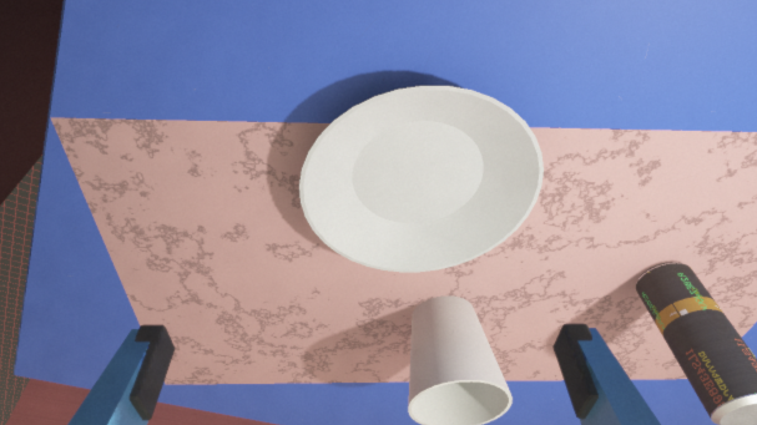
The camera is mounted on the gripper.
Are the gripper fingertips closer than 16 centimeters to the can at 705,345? Nope
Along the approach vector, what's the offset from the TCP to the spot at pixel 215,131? 21.2 centimeters
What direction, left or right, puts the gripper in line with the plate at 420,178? Right
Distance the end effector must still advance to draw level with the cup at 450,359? 14.3 centimeters
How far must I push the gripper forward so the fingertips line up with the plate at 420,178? 21.2 centimeters
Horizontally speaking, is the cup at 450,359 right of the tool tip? Yep
